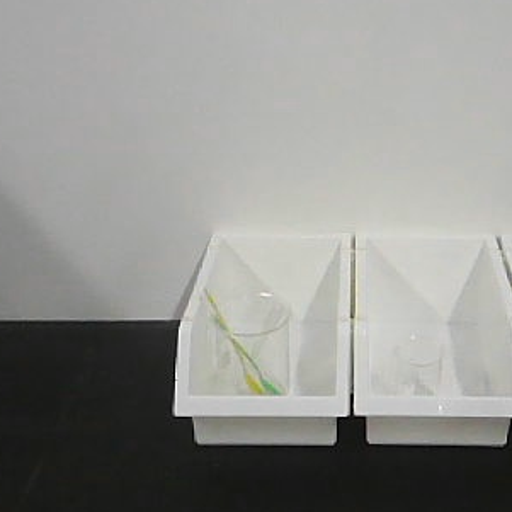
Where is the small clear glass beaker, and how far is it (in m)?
(417, 366), 0.875 m
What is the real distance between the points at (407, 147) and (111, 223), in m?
0.33
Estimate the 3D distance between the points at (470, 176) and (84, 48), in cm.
41.8
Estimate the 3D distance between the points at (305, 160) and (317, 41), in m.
0.13
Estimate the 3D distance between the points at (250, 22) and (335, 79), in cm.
10.1
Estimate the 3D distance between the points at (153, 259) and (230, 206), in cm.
10.9
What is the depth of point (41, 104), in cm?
86.5
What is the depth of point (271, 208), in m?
0.91
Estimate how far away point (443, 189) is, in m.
0.90
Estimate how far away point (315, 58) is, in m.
0.84
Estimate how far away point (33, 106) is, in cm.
86.8
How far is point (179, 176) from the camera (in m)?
0.89
